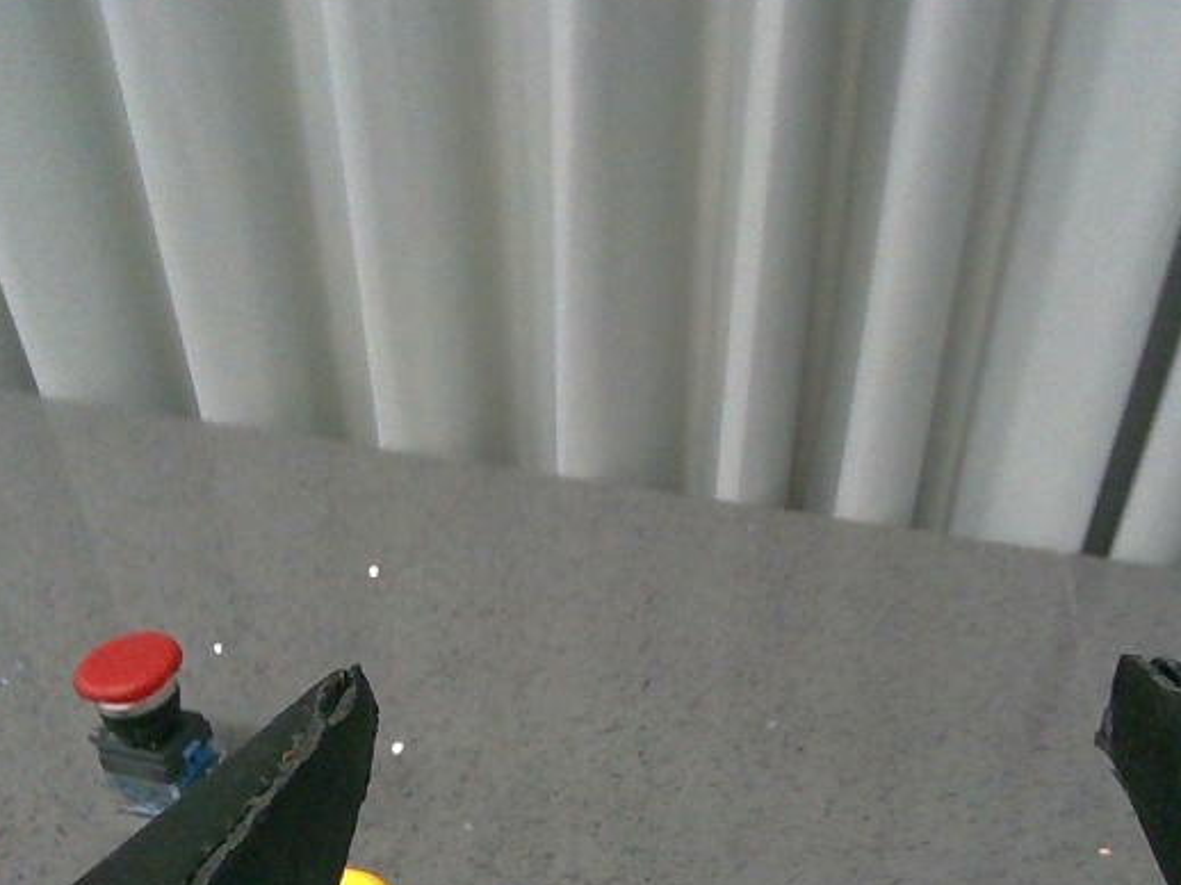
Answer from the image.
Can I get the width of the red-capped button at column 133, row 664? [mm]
around 39 millimetres

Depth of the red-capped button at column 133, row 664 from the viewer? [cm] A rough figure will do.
around 36 centimetres

